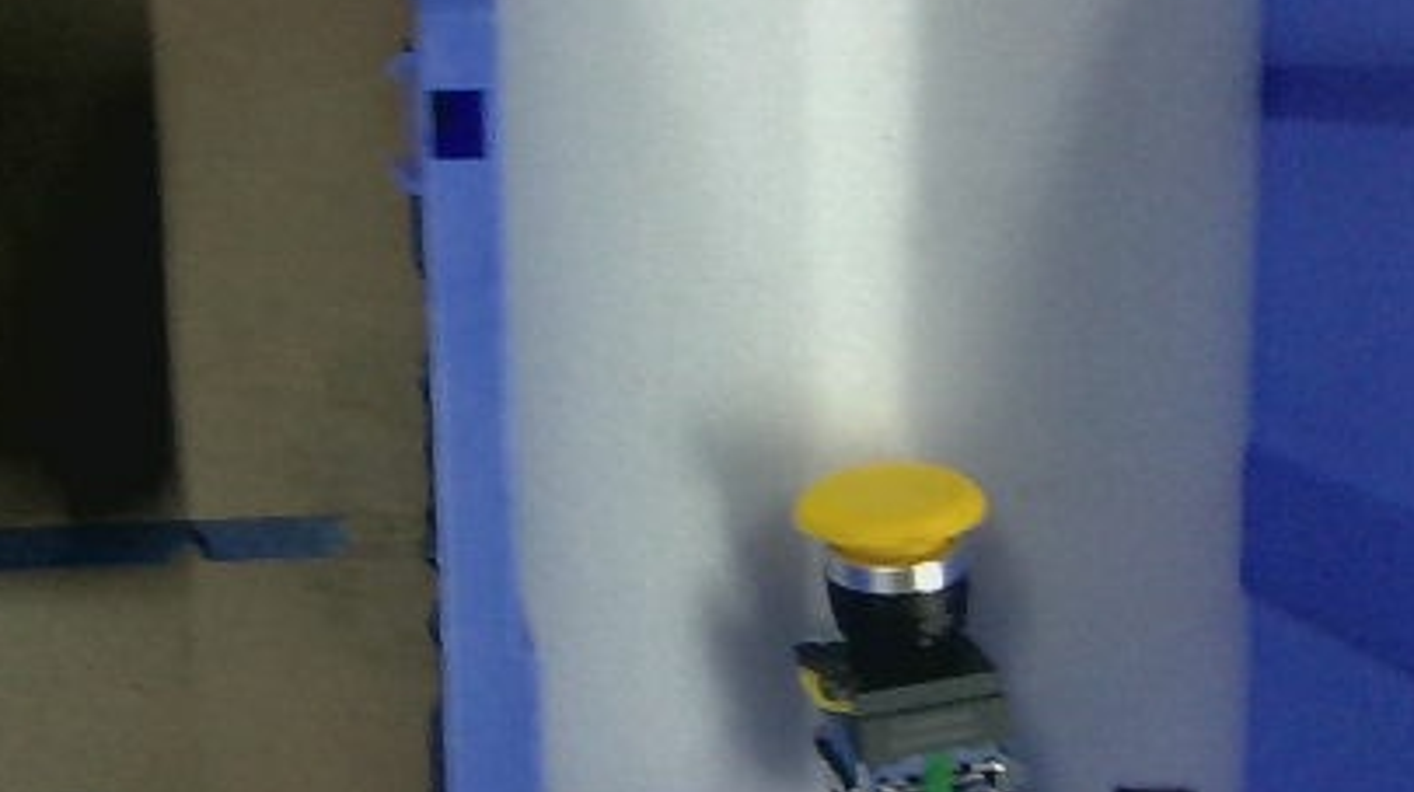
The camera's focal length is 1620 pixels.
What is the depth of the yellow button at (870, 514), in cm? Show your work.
Physical size ≈ 3.8 cm
Endpoints: (797, 514), (986, 514)
Apparent size = 986 − 797 = 189 px
Depth = focal length × physical size ÷ apparent size = 1620 × 3.8 ÷ 189 = 32.6 cm
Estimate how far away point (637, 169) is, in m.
0.348
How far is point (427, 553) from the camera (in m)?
0.386
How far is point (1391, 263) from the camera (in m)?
0.316
